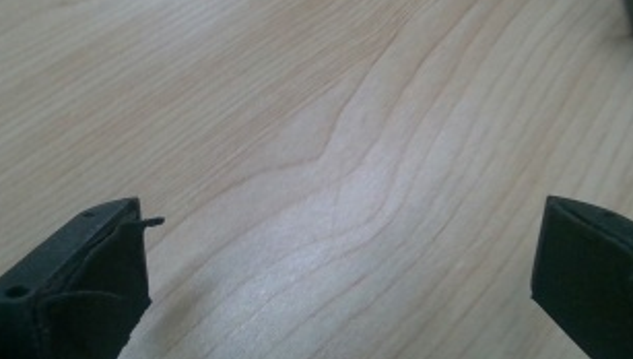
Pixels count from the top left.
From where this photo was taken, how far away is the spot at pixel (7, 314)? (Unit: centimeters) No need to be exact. approx. 6 cm
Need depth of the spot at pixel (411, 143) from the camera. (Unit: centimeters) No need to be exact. approx. 14 cm
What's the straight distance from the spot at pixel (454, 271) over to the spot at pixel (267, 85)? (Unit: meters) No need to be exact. approx. 0.08 m
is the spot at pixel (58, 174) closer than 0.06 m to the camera no
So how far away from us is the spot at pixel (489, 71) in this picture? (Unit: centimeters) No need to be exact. approx. 16 cm
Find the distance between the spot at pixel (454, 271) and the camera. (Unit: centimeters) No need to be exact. approx. 12 cm
